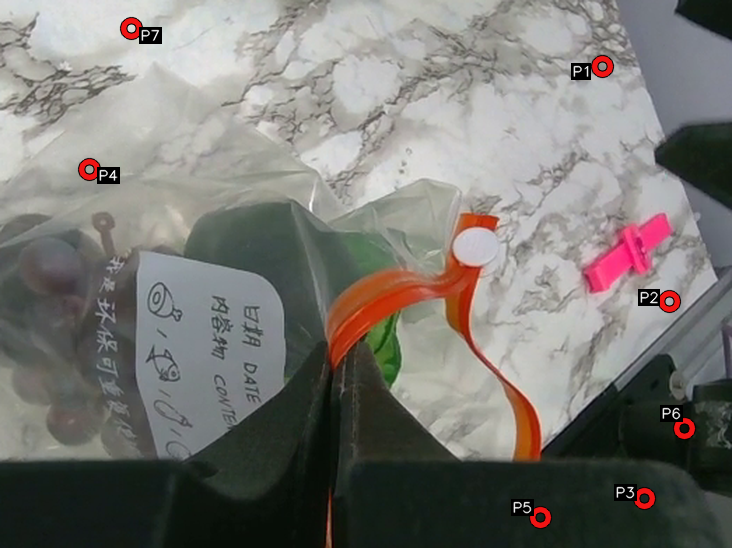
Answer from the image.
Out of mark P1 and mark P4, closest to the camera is mark P4.
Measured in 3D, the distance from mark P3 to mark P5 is 0.006 metres.
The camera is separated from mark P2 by 0.652 metres.
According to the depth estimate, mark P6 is 0.510 metres from the camera.
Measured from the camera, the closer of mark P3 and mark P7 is mark P3.
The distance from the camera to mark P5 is 0.032 metres.
